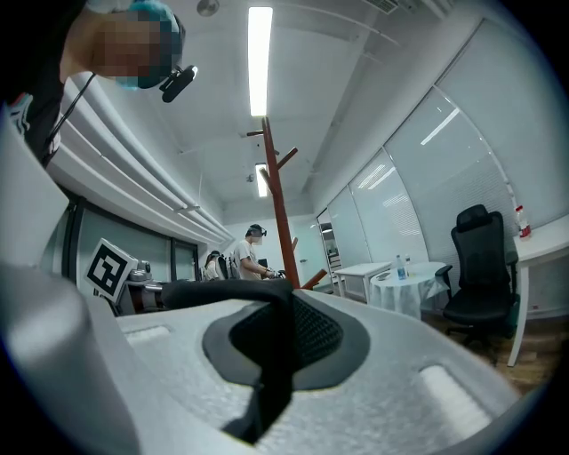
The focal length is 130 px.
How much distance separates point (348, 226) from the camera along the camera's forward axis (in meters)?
2.884

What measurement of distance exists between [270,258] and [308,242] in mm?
1370

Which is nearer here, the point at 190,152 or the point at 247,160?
the point at 190,152

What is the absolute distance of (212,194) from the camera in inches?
135.83

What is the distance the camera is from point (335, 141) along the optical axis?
2778 mm

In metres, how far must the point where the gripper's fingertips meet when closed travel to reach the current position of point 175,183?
1.739

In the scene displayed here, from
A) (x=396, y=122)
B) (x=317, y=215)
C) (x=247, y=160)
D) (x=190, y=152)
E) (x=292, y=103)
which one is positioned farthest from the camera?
(x=317, y=215)

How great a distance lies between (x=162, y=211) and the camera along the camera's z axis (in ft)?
4.898

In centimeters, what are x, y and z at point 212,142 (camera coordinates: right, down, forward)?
(-140.3, -152.8, 210.4)

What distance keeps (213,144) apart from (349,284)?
4.352 m

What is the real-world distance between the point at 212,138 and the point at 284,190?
2907 mm

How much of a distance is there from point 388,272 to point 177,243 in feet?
11.421

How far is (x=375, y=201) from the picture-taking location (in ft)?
6.656

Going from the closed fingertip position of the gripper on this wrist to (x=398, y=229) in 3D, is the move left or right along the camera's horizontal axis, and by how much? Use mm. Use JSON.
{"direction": "right", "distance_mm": 1635}

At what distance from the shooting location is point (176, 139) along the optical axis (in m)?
1.747

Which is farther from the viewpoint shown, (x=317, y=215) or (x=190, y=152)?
(x=317, y=215)

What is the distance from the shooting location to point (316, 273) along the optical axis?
13.667 feet

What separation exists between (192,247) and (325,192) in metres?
3.767

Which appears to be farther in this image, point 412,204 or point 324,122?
point 324,122

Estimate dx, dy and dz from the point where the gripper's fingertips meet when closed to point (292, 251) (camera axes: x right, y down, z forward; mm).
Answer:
(21, 23, 258)

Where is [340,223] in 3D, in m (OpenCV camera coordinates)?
(1.326, -0.016, 3.179)

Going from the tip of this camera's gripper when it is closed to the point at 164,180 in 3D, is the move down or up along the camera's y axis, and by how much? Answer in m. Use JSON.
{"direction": "up", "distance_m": 0.492}

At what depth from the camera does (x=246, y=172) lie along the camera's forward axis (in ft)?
10.387

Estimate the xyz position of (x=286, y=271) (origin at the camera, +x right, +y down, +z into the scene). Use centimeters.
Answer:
(-0.1, 12.8, 35.0)

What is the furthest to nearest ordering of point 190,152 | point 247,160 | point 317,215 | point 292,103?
1. point 317,215
2. point 247,160
3. point 190,152
4. point 292,103

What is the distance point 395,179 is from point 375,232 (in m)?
0.942

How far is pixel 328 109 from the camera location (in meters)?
1.974
